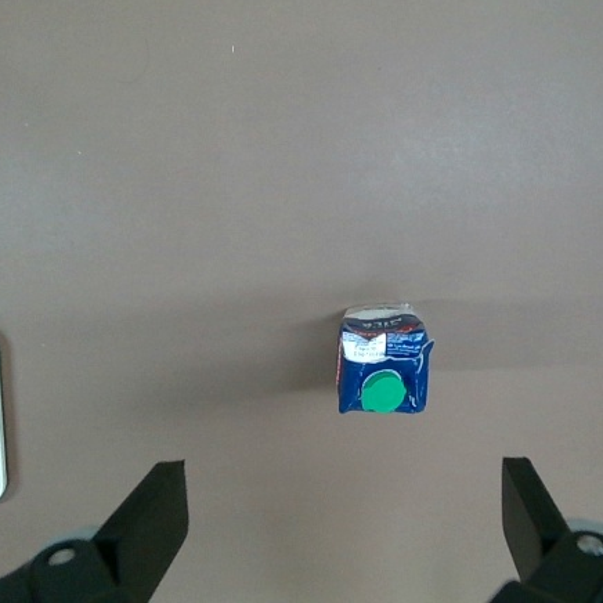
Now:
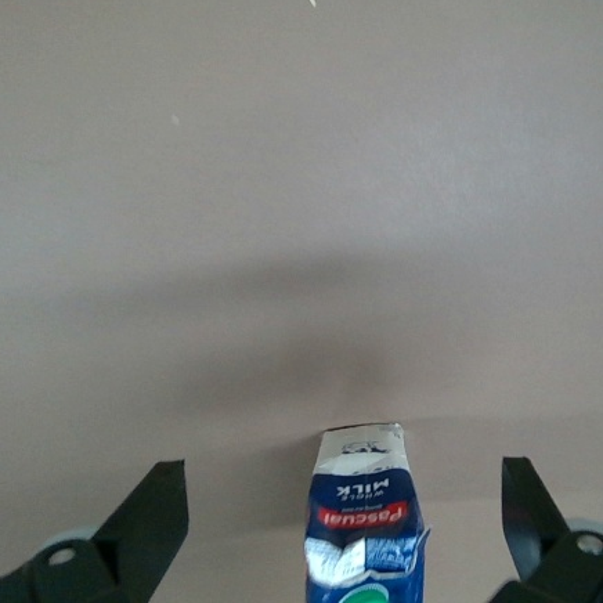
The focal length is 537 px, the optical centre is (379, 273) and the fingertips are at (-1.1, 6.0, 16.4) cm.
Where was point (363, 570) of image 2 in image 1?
[384, 356]
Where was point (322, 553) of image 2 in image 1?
[354, 341]
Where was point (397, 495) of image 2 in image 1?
[408, 324]
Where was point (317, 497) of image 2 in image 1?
[347, 324]
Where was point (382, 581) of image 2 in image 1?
[398, 363]
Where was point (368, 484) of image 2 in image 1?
[386, 321]
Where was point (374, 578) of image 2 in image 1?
[392, 360]
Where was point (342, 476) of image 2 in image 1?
[365, 319]
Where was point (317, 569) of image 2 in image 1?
[350, 352]
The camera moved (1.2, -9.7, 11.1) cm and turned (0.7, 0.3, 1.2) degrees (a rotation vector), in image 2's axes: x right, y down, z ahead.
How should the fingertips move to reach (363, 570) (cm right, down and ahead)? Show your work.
Match in image 1: (384, 356)
Lens distortion: small
Corrected for the turn = (384, 356) rotated by (-0.7, -0.3, -1.2) degrees = (383, 363)
Shift in y = 363 - 570 = -207 px
Pixels from centre = 363 - 273 = 90 px
Depth = (focal length * move down - pixels from centre * move ahead) / shift = (537 * (-9.7) - 90 * 11.1) / (-207) = (-5208.9 - 999) / (-207) = -6207.9 / (-207) = 30.0 cm
Right of the camera: about -0.9 cm
Down from the camera: about 16.8 cm
Offset = (right, down, depth) - fingertips = (-0.9, 16.8, 30.0) - (-1.1, 6.0, 16.4) = (0.2, 10.8, 13.6) cm
Between the fingers? no
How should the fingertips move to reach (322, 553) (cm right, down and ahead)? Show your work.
Match in image 1: (354, 341)
Lens distortion: small
Corrected for the turn = (354, 341) rotated by (-0.7, -0.3, -1.2) degrees = (353, 348)
Shift in y = 348 - 553 = -205 px
Pixels from centre = 348 - 273 = 75 px
Depth = (focal length * move down - pixels from centre * move ahead) / shift = (537 * (-9.7) - 75 * 11.1) / (-205) = (-5208.9 - 832.5) / (-205) = -6041.4 / (-205) = 29.5 cm
Right of the camera: about -3.1 cm
Down from the camera: about 15.6 cm
Offset = (right, down, depth) - fingertips = (-3.1, 15.6, 29.5) - (-1.1, 6.0, 16.4) = (-2.0, 9.6, 13.1) cm
Between the fingers? no
